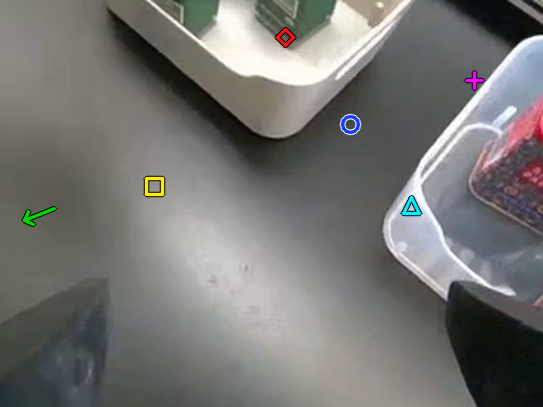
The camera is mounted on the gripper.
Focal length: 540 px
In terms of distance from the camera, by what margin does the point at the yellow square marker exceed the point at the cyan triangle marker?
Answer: 5.3 cm
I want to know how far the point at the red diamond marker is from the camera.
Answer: 36.9 cm
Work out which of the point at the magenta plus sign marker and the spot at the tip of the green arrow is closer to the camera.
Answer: The spot at the tip of the green arrow
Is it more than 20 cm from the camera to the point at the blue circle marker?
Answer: Yes
